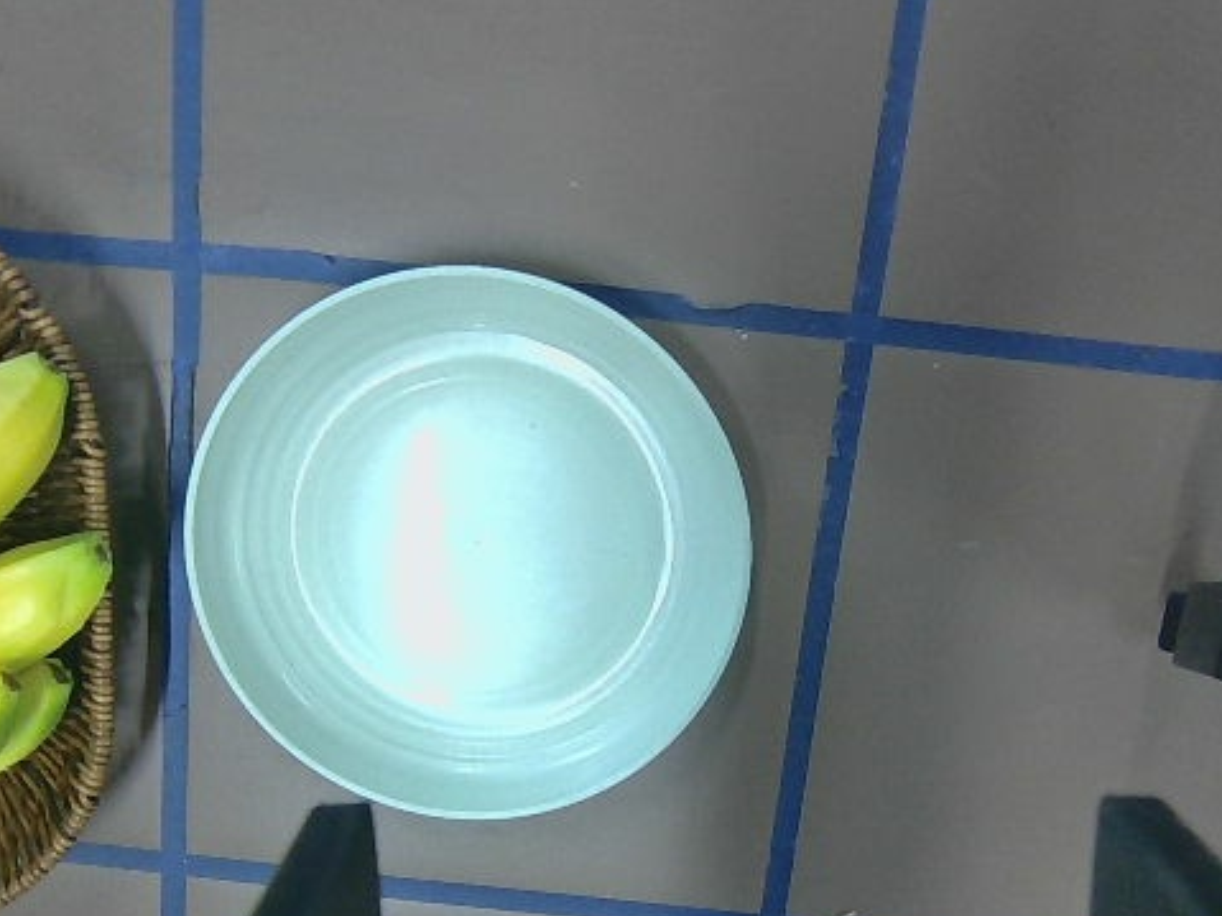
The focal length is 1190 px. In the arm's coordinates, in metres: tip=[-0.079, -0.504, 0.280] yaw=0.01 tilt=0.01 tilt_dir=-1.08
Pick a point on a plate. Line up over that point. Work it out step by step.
Plate: pixel (470, 534)
Where the gripper would land: (694, 487)
Error right in the picture ≈ -0.081 m
Error up in the picture ≈ -0.018 m
Picture right, in the arm's axes = (cos(yaw), sin(yaw)) = (cos(0.01), sin(0.01)) = (1.000, 0.010)
Picture up, in the arm's axes = (-sin(yaw), cos(yaw)) = (-0.010, 1.000)
Move = error right · picture right + error up · picture up = -0.081 · (1.000, 0.010) + (-0.018) · (-0.010, 1.000) = (-0.081, -0.019) m
New position = tip + move = (-0.079, -0.504) + (-0.081, -0.019) = (-0.160, -0.523) m
Length of the move = √((-0.081)² + (-0.019)²) = 0.083 m
Lined up already (within 0.02 m)? 0.083 ≥ 0.02, so no
